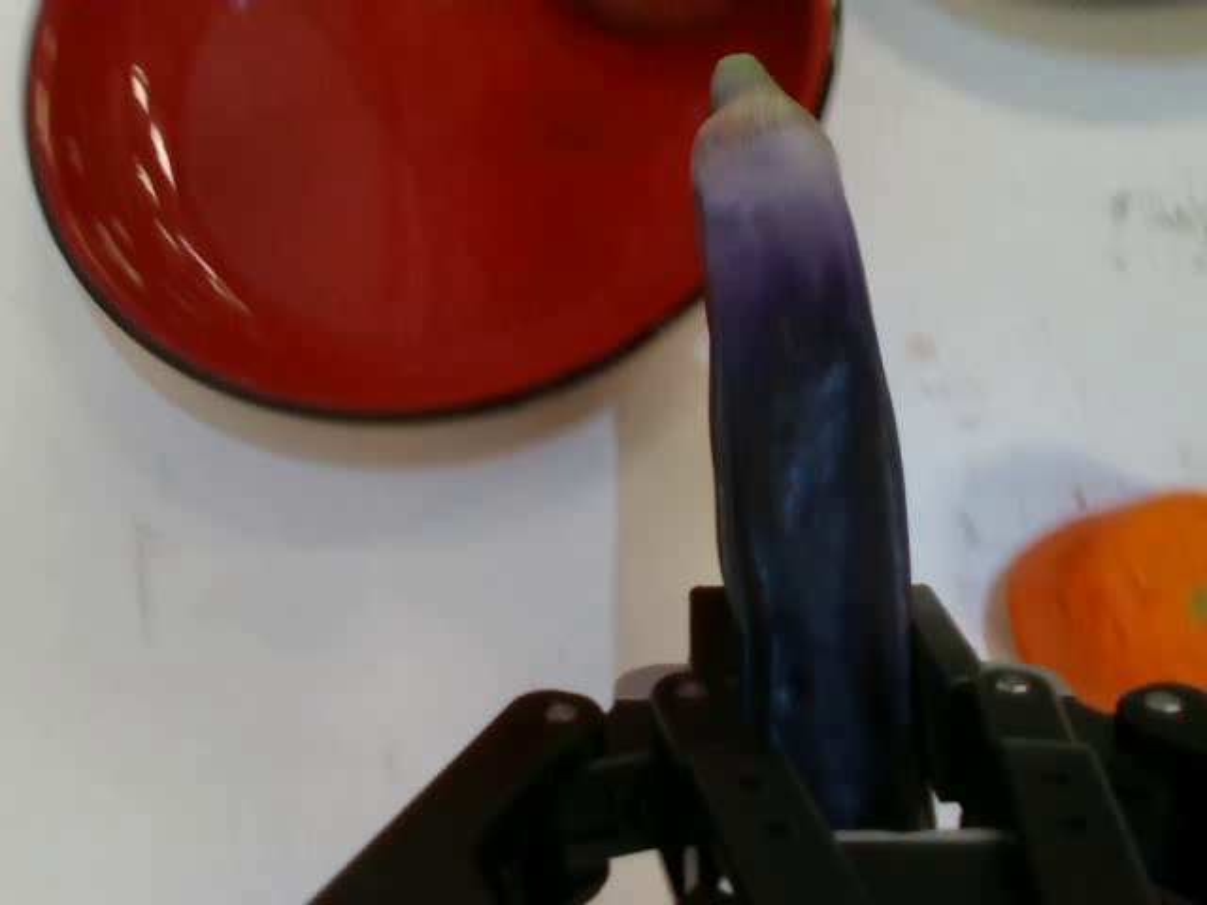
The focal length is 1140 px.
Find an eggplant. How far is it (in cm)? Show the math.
Pixel: (806, 451)
Endpoints: (714, 450), (896, 436)
Apparent size = √((896 − 714)² + (450 − 436)²) = 183 px
True size ≈ 2.5 cm
Distance = focal length × true size ÷ apparent size = 1140 × 2.5 ÷ 183 = 15.6 cm
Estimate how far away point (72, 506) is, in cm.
35.3
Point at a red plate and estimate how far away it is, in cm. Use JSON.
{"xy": [366, 208], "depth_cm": 36.2}
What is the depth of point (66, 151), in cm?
34.6
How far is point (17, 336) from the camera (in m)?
0.37
